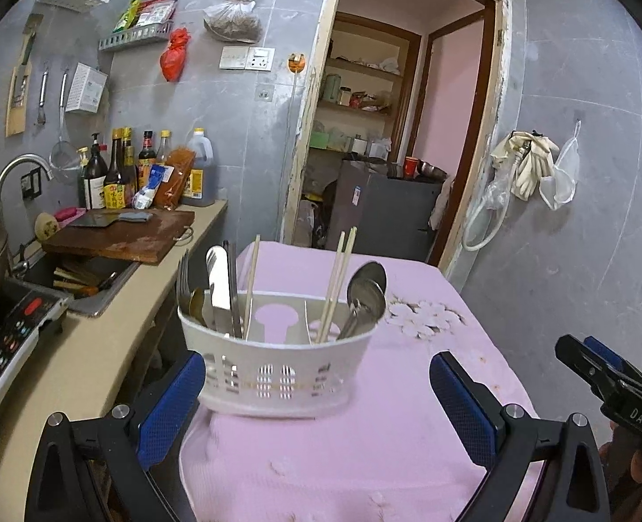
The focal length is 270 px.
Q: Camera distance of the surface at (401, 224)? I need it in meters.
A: I'd estimate 1.424 m.
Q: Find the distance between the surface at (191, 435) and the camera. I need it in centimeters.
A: About 22.9 cm from the camera.
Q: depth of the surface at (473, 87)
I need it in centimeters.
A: I'd say 110.8 cm.
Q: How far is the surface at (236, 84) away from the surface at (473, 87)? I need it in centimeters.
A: About 124.6 cm.
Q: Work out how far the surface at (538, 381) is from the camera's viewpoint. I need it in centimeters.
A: Roughly 63.0 cm from the viewpoint.
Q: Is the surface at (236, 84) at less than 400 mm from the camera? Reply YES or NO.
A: NO
